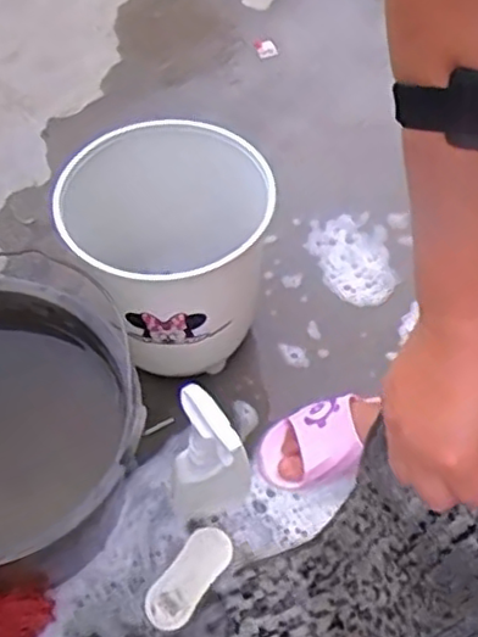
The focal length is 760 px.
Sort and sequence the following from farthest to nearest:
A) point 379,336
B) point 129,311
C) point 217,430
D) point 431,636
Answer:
point 379,336 > point 129,311 > point 217,430 > point 431,636

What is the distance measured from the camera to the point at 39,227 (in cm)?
114.2

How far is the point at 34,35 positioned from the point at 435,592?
1211mm

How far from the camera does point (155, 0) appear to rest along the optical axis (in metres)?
1.464

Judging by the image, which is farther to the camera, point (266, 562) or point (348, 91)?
point (348, 91)

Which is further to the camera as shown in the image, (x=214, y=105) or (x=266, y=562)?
(x=214, y=105)

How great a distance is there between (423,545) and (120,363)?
0.329 m

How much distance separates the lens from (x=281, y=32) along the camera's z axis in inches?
55.30

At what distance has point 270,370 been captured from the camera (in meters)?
1.006

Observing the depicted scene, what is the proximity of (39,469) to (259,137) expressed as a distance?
0.638 metres

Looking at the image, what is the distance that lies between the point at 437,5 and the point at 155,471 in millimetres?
701

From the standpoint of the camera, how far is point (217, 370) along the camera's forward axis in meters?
0.996

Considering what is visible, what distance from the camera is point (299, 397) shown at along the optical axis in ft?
3.251

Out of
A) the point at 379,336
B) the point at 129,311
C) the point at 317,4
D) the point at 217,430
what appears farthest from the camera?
the point at 317,4

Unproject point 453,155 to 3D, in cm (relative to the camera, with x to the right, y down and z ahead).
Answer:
(9.8, -7.5, 34.2)

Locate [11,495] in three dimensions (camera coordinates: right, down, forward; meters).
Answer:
(-0.327, 0.254, 1.112)

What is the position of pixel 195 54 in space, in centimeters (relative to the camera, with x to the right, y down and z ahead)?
(-7.8, -47.7, 134.6)

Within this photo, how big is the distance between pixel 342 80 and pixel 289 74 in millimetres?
95

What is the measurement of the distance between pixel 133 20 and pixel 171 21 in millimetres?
74

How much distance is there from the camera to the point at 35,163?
1.220 m

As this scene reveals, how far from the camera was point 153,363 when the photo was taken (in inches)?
37.80

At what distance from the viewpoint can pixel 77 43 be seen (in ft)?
4.622
